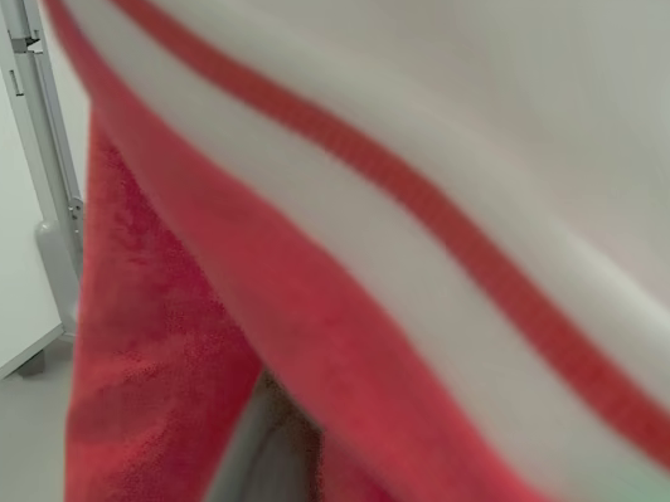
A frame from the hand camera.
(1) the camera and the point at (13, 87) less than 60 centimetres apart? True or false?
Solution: False.
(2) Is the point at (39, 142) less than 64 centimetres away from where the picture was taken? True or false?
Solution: False.
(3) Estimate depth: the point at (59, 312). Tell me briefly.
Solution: Looks like 95.4 centimetres.
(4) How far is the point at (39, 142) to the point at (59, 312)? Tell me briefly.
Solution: Best guess: 26.2 centimetres.
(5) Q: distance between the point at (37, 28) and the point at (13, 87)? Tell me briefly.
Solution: Somewhere around 11.8 centimetres.
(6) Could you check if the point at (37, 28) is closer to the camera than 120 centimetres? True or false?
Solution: True.
